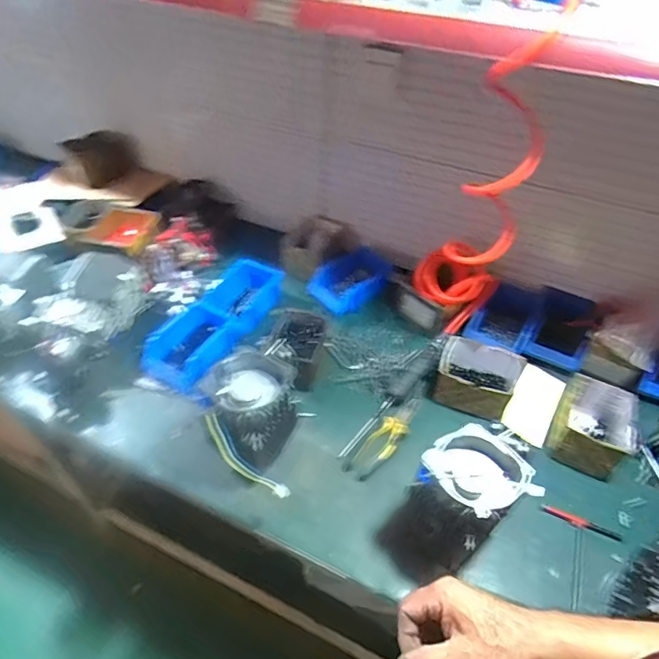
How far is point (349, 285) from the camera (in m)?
1.145
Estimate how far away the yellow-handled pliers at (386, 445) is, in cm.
88.6
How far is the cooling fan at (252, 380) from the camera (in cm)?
73.2
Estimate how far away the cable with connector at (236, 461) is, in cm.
70.7
